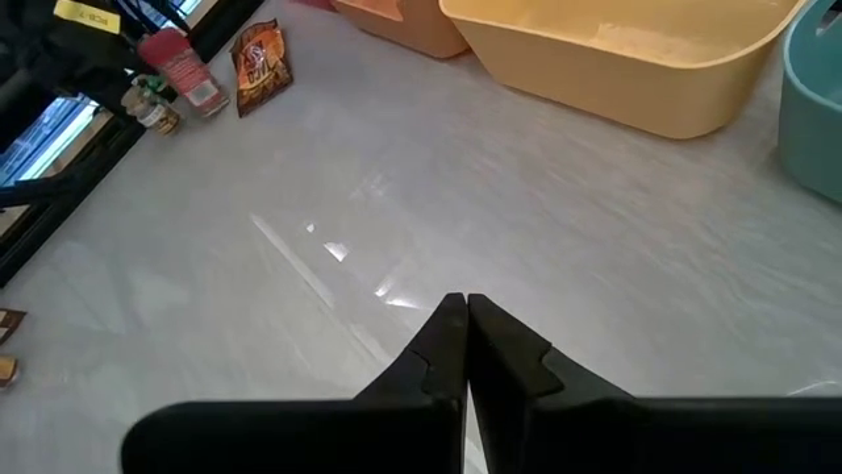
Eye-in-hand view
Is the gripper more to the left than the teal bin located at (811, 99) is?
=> Yes.
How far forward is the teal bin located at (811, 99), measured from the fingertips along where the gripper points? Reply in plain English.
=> Moving straight along its axis, the tool tip reaches the level of the teal bin located at (811, 99) after 81 millimetres.
